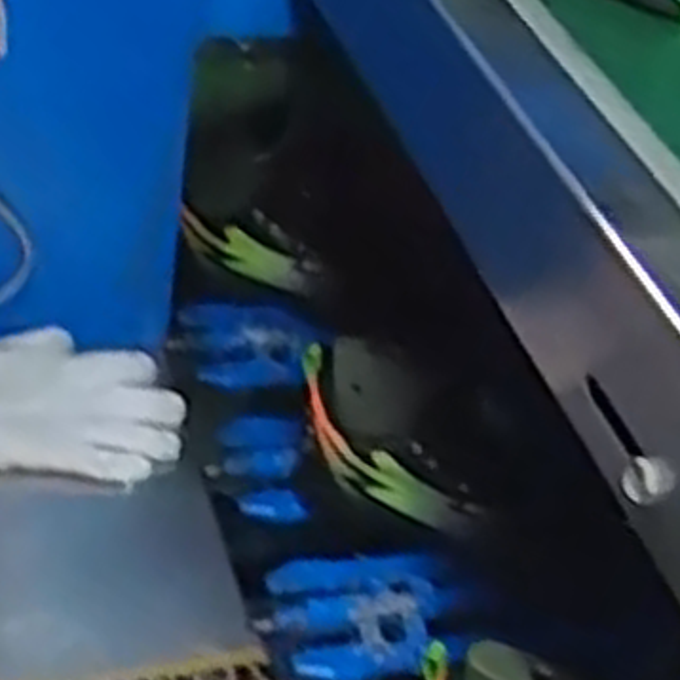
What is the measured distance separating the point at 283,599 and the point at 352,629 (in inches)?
1.92

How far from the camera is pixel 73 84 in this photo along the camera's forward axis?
91.6 centimetres

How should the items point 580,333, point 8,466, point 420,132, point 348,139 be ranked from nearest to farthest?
point 580,333 < point 420,132 < point 8,466 < point 348,139

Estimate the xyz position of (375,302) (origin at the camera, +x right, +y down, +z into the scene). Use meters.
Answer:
(0.027, -0.028, 1.062)

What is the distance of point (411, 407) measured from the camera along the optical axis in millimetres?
875

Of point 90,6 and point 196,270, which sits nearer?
point 90,6

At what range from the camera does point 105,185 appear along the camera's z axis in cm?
94.4

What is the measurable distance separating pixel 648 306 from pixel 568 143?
0.096 meters

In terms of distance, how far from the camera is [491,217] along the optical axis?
598 mm

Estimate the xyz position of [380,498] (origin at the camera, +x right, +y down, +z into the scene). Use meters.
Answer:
(0.027, 0.103, 0.894)

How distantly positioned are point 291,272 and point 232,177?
0.085m

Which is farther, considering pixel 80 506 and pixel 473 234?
pixel 80 506

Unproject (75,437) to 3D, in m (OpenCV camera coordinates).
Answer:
(-0.168, 0.062, 0.890)

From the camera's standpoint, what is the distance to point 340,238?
1050 millimetres

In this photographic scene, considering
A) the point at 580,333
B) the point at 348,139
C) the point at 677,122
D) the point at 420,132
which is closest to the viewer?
the point at 580,333

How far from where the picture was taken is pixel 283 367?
105.1 cm

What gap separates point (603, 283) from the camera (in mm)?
494

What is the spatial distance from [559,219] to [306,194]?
0.530m

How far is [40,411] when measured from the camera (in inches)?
35.31

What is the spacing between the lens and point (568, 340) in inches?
20.60

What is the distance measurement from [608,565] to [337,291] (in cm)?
32.5

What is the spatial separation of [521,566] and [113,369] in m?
0.306
